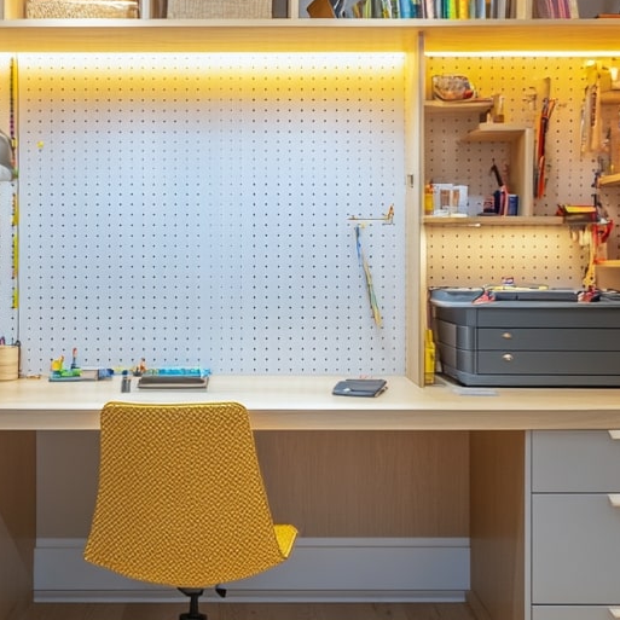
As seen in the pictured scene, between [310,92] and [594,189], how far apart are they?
1063mm

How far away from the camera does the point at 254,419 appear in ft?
7.64

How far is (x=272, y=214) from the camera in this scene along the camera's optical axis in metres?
2.97

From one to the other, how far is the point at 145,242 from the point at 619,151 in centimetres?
171

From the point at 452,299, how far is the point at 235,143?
94cm

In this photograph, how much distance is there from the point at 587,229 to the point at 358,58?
100cm

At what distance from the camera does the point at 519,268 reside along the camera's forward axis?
3020mm

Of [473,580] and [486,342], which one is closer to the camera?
[486,342]

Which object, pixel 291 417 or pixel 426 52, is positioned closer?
pixel 291 417

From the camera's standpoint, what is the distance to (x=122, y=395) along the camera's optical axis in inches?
97.0

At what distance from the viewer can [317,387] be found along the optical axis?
2.71 meters

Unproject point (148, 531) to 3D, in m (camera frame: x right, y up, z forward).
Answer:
(-0.40, -0.54, 1.99)

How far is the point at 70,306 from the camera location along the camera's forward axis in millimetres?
2910

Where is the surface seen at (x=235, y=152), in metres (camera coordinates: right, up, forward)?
(-0.27, 0.57, 2.94)

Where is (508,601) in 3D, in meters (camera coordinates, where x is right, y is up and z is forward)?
(0.59, -0.88, 2.63)

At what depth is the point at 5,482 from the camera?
2584 mm

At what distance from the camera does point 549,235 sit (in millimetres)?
3024

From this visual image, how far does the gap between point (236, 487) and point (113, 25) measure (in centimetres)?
146

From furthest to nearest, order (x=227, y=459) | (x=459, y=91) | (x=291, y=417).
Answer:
(x=459, y=91)
(x=291, y=417)
(x=227, y=459)

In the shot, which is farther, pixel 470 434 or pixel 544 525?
pixel 470 434

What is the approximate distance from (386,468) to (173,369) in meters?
0.88

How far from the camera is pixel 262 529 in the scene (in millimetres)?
2011

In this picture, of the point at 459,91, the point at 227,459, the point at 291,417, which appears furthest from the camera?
the point at 459,91
